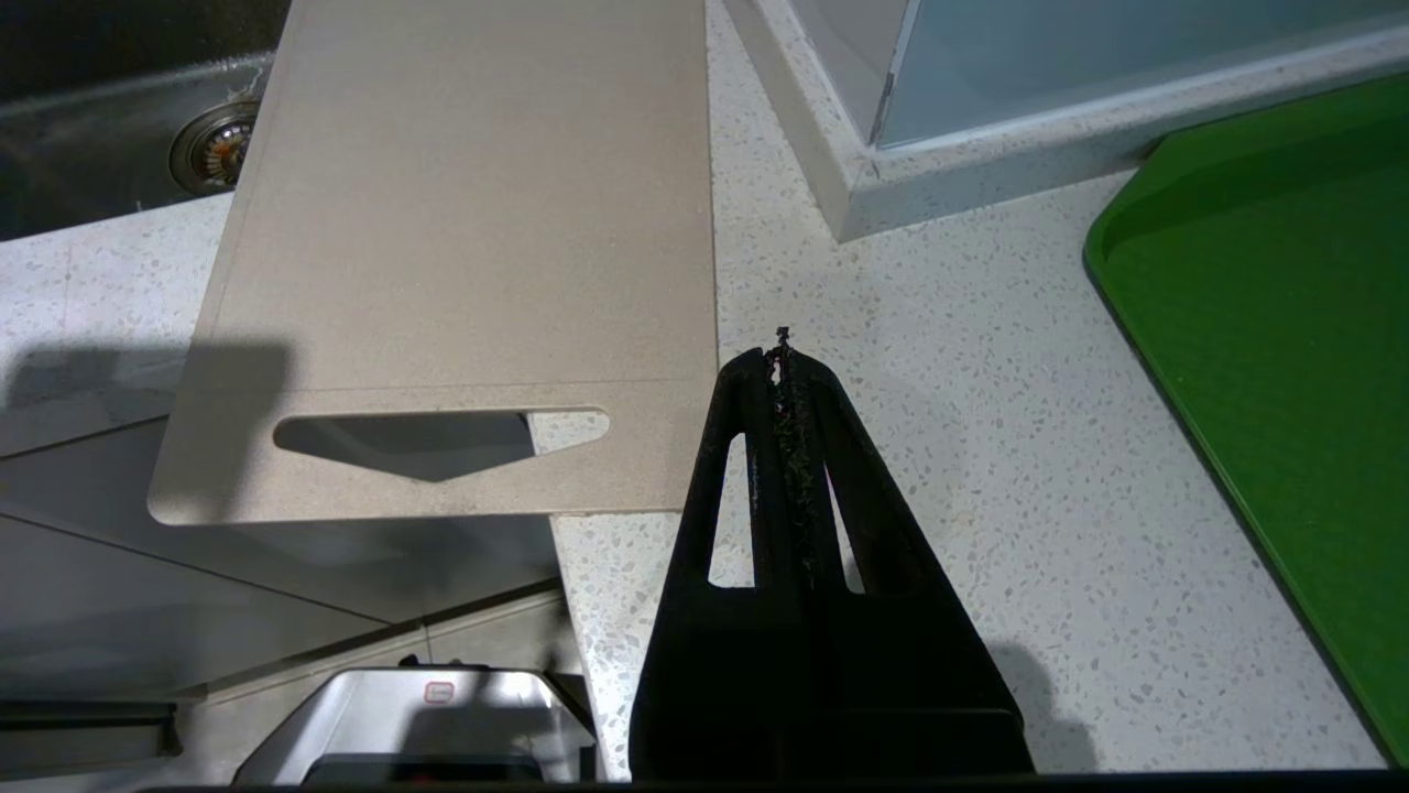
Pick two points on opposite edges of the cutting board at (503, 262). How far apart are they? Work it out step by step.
Physical span ~ 25.1 cm
Opposite edges: (215, 262), (712, 262)
Apparent span = 712 - 215 = 497 px
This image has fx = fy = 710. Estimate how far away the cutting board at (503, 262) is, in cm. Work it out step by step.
Depth = focal length * physical span / apparent span = 710 * 25.1 / 497 = 35.9 cm
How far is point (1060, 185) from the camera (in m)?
0.365
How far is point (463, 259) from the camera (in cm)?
35.4
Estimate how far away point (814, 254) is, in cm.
35.7
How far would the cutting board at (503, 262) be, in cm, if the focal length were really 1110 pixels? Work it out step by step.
Depth = focal length * physical span / apparent span = 1110 * 25.1 / 497 = 56.1 cm
